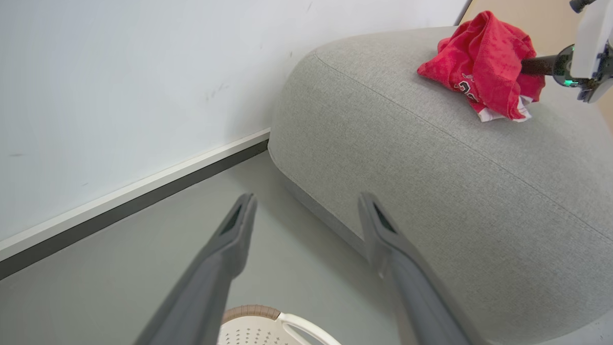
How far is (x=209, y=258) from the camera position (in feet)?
0.241

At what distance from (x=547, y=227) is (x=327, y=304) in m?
0.346

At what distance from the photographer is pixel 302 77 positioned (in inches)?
16.46

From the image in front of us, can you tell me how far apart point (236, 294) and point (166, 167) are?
0.284 m

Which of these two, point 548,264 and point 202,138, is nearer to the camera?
point 548,264

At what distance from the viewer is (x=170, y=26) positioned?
34.9 centimetres

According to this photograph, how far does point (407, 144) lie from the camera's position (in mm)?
336

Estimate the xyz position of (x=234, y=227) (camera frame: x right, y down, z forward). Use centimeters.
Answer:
(-2.5, 1.9, 8.6)

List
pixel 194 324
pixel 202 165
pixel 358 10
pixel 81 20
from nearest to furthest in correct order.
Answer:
1. pixel 194 324
2. pixel 81 20
3. pixel 202 165
4. pixel 358 10

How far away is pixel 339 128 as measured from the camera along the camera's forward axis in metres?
0.384

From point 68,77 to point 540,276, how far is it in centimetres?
61.6

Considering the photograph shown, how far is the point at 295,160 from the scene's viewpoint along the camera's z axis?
0.472 m

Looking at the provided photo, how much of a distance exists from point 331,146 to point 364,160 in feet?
0.194

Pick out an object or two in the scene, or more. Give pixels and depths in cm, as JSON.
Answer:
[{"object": "seat", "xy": [434, 190], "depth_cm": 32.4}]

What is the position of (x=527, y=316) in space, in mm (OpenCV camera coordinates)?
(286, 186, 306)

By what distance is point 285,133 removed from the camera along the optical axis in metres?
0.465

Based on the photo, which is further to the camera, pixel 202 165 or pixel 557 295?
pixel 202 165

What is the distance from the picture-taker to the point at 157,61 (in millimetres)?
362
